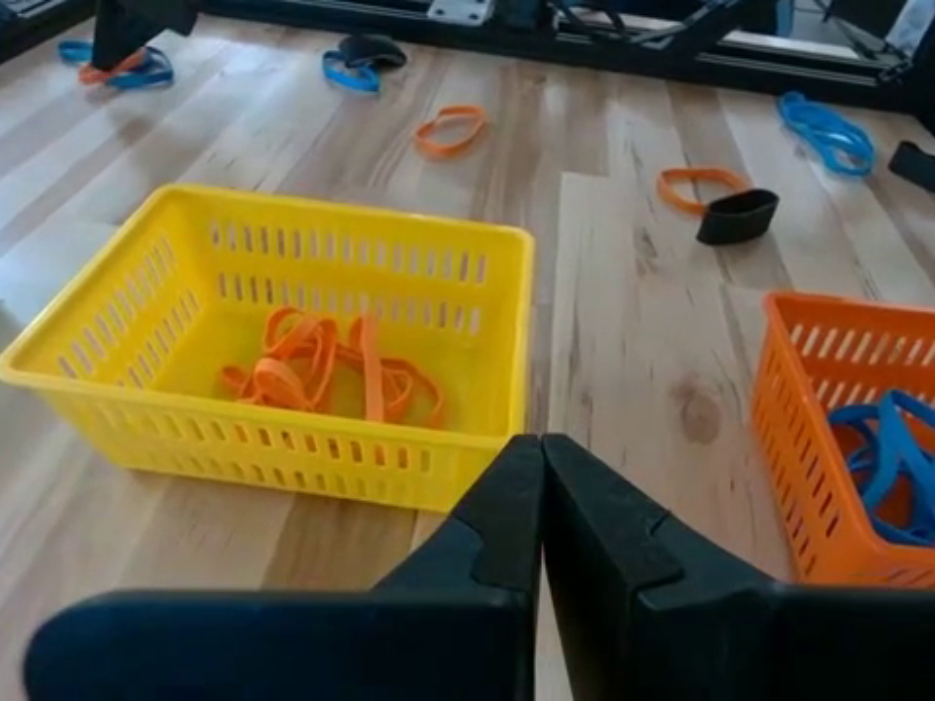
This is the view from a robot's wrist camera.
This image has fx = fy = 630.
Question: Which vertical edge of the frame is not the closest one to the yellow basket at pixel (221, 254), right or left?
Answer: right

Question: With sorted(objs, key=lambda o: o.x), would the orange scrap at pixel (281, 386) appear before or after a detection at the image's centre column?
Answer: before

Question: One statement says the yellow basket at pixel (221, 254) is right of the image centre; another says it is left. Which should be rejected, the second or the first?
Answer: the first

